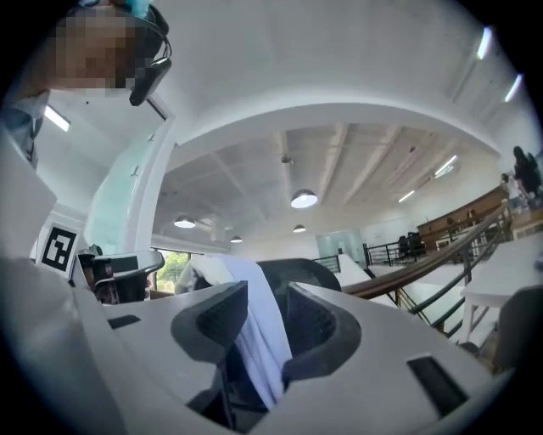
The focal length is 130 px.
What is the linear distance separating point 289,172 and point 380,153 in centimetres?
286.0

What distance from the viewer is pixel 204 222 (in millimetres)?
3669

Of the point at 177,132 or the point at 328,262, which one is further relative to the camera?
the point at 328,262

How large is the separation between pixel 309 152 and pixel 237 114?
9.210ft

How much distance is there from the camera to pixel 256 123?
84.5 centimetres

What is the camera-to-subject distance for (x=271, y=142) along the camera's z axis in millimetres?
2653

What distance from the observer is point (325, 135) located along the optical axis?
264.8 centimetres

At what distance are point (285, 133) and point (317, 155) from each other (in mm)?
1430

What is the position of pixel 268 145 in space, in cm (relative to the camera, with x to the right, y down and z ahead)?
(-2.7, -174.9, 273.2)

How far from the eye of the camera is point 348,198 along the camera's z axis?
551.3 centimetres

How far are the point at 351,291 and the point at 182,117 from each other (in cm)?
180.7

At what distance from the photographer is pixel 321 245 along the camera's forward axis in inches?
244.02

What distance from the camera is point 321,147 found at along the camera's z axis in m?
2.96

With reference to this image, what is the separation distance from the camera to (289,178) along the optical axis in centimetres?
388.7

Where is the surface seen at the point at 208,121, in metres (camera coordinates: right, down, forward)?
(-0.549, -0.884, 0.911)

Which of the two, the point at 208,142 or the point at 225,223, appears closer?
the point at 208,142

